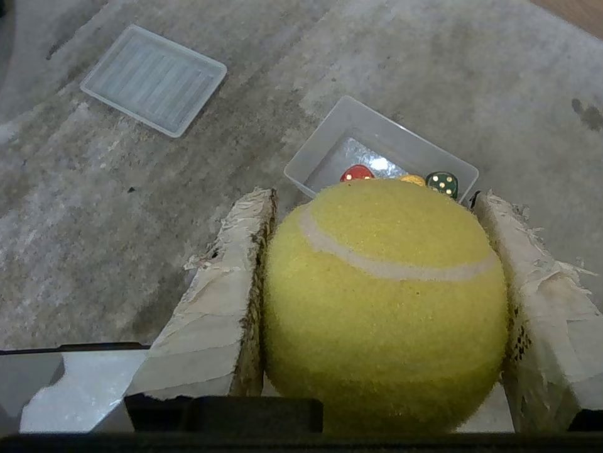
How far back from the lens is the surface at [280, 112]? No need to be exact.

0.80 metres

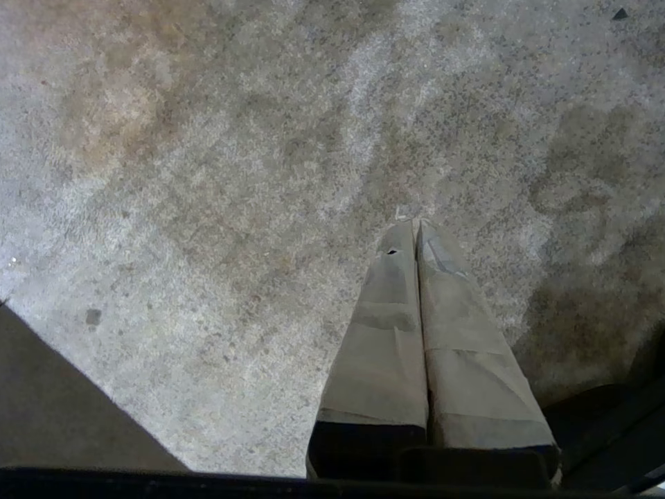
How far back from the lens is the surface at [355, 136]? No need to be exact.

0.49 metres

